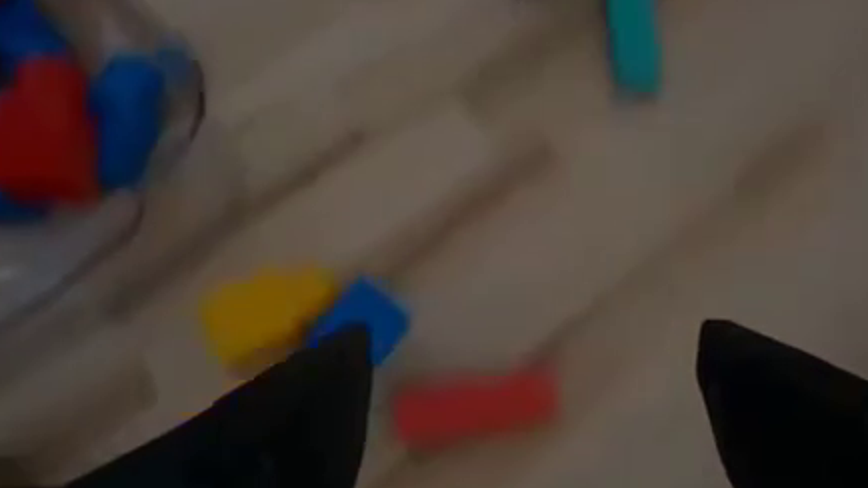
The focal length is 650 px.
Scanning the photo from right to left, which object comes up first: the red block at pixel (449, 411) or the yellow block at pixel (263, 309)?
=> the red block
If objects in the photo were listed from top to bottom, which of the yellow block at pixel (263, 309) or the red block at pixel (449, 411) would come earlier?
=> the yellow block
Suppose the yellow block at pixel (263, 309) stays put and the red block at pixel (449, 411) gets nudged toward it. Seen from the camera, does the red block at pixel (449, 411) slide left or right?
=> left
